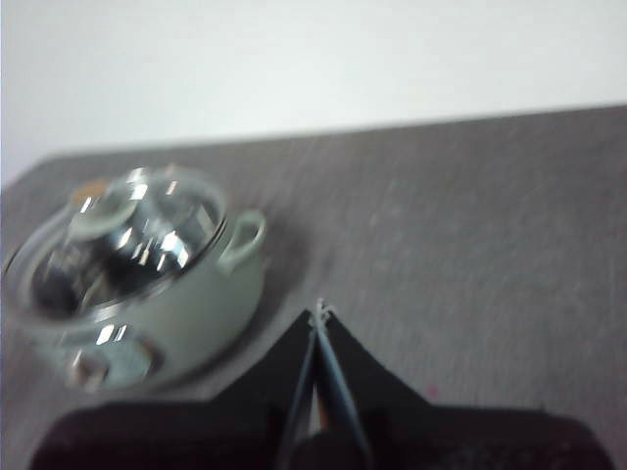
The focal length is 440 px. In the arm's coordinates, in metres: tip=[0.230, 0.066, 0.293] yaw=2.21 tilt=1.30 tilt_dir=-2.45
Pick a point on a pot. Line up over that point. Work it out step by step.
Pot: pixel (147, 294)
Spot straight below the gripper: below the image
Gap right in the image ≈ -0.179 m
Gap up in the image ≈ 0.184 m
Image right, in the arm's axes = (cos(yaw), sin(yaw)) = (cos(2.21), sin(2.21)) = (-0.597, 0.803)
Image up, in the arm's axes = (-sin(yaw), cos(yaw)) = (-0.803, -0.597)
Move = gap right × image right + gap up × image up = -0.179 × (-0.597, 0.803) + 0.184 × (-0.803, -0.597) = (-0.041, -0.254) m
Goal = tip + move = (0.230, 0.066) + (-0.041, -0.254) = (0.189, -0.188) m
Distance to move = √((-0.041)² + (-0.254)²) = 0.257 m
Already lined up (within 0.02 m)? 0.257 ≥ 0.02, so no
